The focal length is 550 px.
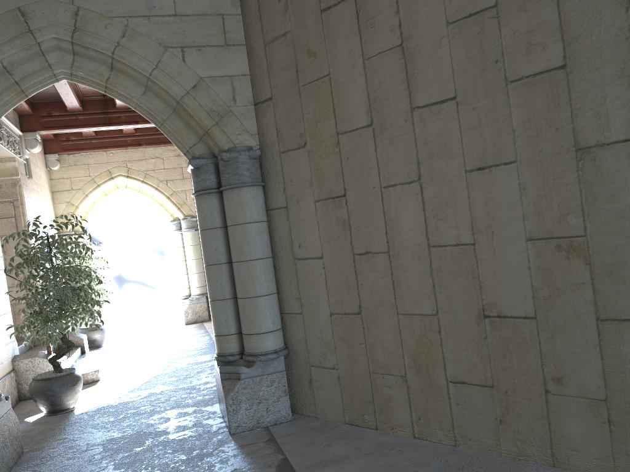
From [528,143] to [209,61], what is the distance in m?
2.01

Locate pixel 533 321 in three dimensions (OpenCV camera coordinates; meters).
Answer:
(0.96, 0.26, 2.39)

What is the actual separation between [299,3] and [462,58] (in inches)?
45.5

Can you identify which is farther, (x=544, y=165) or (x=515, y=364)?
(x=515, y=364)

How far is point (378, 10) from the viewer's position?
2757mm

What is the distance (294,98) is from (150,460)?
228cm

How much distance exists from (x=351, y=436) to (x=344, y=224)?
1.21 meters

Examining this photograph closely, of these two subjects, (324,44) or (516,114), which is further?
(324,44)

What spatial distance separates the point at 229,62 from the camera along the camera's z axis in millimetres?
3383

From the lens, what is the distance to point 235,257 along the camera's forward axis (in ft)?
11.3

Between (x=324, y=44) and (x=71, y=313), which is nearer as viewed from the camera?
(x=324, y=44)

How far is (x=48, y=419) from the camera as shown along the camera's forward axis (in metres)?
4.29

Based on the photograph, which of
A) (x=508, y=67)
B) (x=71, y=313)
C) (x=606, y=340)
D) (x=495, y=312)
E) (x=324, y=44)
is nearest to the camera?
(x=606, y=340)

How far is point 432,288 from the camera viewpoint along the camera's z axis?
273cm

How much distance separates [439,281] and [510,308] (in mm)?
377

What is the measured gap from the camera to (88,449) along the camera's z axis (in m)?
3.45

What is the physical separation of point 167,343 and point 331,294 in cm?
467

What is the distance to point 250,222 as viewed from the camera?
341 centimetres

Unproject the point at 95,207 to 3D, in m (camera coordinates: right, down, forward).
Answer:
(-3.52, -0.87, 8.75)

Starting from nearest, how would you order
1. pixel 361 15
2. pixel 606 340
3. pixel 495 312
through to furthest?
1. pixel 606 340
2. pixel 495 312
3. pixel 361 15

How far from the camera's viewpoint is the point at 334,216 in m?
3.15

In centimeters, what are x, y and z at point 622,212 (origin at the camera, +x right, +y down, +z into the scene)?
(118, -19, 208)

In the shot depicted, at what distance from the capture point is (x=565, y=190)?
2224 millimetres
